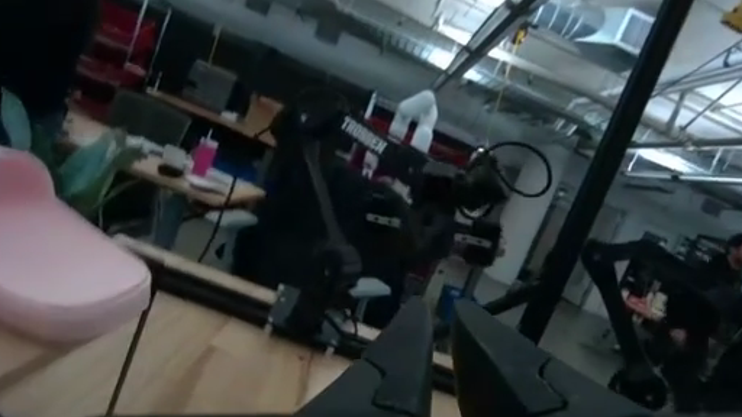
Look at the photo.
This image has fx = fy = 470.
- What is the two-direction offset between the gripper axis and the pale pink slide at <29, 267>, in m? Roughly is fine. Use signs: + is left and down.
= (+0.24, +0.06)
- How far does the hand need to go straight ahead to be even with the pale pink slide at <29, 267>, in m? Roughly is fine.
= 0.17
